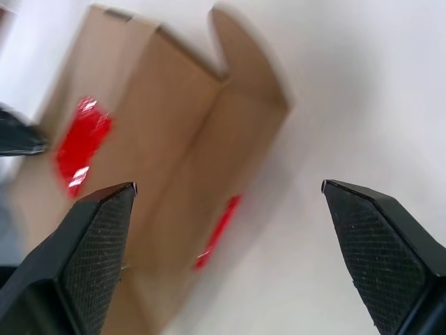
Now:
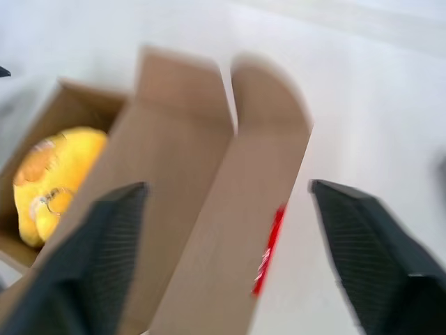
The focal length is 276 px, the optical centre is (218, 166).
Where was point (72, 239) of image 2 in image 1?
on the gripper
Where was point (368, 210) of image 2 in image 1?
on the gripper
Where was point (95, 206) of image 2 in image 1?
on the gripper
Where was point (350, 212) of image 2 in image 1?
on the gripper
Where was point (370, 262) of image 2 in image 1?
on the gripper
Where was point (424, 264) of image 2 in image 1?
on the gripper
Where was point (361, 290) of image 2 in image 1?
on the gripper
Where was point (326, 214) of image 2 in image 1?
on the gripper
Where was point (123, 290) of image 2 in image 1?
on the gripper
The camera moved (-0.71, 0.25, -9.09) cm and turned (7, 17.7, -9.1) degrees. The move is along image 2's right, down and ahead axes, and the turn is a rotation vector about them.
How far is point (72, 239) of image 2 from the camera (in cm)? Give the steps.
Match in image 1: it moves with the camera, so can't triangulate
Depth by eye ≈ 6.5 cm
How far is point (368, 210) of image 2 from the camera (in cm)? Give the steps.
Match in image 1: it moves with the camera, so can't triangulate
Depth by eye ≈ 7.0 cm
